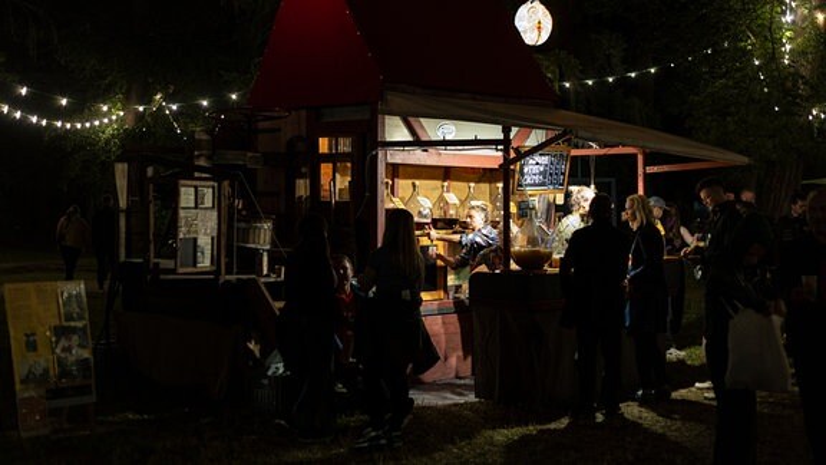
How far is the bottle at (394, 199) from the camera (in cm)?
1053.1
